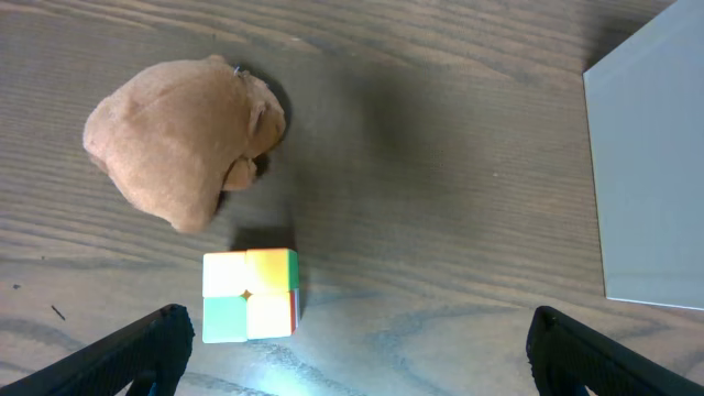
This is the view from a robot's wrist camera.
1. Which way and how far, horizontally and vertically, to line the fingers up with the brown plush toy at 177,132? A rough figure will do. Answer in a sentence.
Move 9 cm left and 2 cm up to align with the brown plush toy at 177,132.
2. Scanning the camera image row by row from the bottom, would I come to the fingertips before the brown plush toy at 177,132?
Yes.
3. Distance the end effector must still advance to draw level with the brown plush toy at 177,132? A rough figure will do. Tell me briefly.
11 cm along the approach axis.
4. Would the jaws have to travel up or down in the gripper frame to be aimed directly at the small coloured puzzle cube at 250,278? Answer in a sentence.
In the gripper's frame, the vertical direction toward the small coloured puzzle cube at 250,278 is down.
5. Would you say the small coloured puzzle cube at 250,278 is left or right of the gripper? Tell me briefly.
Easy: left.
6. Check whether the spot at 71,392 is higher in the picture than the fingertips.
No.
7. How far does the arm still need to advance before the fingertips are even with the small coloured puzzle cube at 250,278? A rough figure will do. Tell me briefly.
9 cm.
